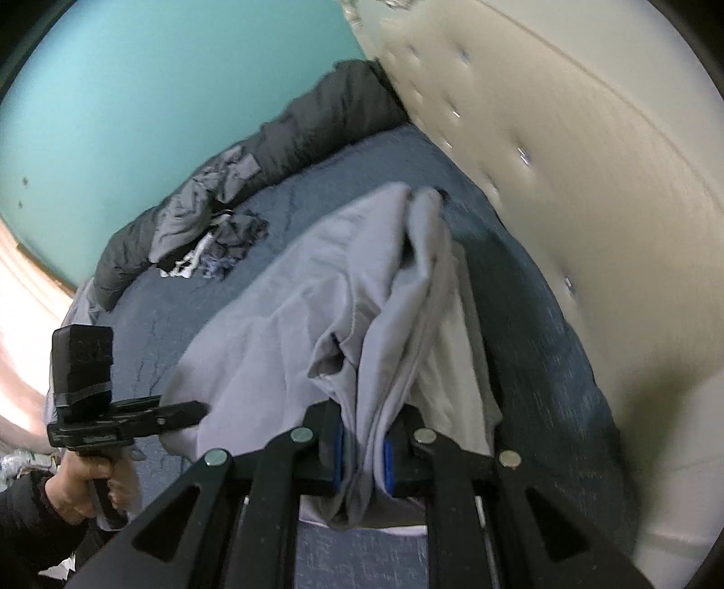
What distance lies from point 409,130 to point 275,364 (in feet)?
2.41

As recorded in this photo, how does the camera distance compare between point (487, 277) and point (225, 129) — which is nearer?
point (487, 277)

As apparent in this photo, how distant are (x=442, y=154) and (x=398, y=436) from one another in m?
0.60

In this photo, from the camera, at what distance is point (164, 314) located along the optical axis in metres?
0.74

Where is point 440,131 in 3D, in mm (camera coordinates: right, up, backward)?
(152, 341, -441)

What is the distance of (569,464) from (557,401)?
6.5 centimetres

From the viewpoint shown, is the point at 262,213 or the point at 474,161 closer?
the point at 474,161

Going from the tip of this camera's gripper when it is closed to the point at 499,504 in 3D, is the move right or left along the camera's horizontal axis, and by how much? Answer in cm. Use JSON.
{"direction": "right", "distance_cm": 4.1}

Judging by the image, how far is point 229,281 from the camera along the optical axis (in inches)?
25.71

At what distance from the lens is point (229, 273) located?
674 millimetres

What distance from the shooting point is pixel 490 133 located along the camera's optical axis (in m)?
0.24

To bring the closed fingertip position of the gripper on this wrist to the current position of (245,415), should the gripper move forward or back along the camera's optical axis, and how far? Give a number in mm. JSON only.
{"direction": "forward", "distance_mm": 29}

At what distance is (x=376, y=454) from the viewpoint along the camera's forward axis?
9.2 centimetres

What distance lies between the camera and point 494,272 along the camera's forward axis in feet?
1.09

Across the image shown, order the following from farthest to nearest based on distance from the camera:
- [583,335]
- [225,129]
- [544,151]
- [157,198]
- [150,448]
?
[157,198] → [225,129] → [150,448] → [583,335] → [544,151]

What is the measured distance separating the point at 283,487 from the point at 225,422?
120 mm

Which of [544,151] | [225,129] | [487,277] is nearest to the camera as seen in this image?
[544,151]

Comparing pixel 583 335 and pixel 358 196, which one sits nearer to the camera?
pixel 583 335

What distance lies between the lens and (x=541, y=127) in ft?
0.47

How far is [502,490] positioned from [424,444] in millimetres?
32

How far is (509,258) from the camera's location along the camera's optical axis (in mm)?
334

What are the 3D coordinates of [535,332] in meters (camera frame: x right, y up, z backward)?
(0.193, -0.026, -0.264)

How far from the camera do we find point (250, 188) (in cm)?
84.0

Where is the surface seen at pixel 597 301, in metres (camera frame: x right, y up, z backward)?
(0.186, 0.006, -0.159)

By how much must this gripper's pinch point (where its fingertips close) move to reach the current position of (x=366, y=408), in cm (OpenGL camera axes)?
(0.1, -0.2, 2.8)

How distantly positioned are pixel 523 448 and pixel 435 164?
1.766 feet

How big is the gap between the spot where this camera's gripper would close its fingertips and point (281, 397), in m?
0.06
